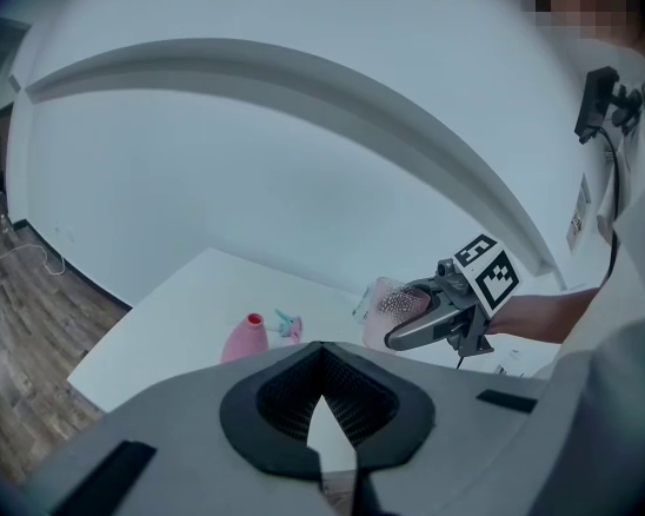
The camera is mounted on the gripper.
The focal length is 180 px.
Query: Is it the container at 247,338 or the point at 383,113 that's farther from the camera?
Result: The point at 383,113
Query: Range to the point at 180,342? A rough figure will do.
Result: 0.29 m
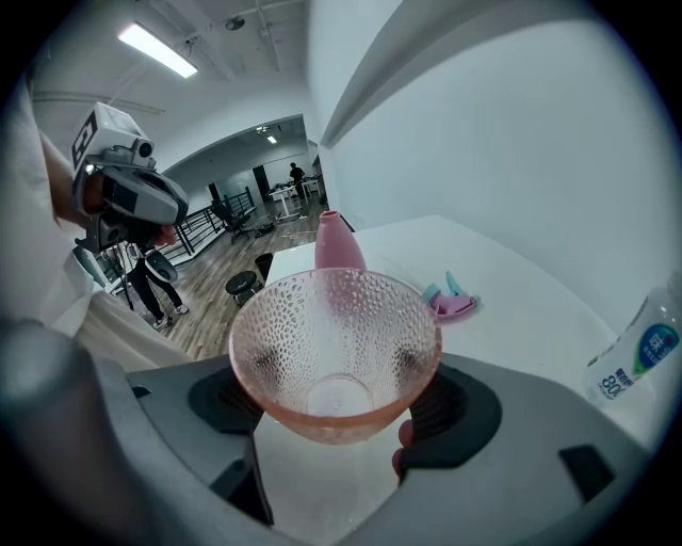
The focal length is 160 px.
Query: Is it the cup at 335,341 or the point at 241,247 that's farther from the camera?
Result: The point at 241,247
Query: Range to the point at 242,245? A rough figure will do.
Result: 3.21 m
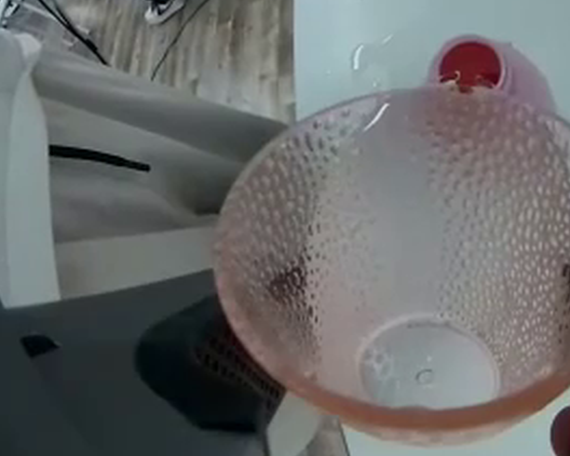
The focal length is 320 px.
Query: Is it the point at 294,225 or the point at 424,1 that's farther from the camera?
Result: The point at 424,1
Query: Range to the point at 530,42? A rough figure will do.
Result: 0.17 m
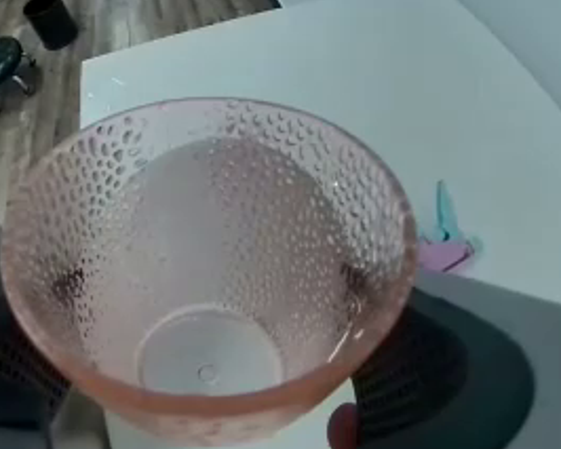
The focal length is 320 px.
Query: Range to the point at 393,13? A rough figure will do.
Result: 0.42 m
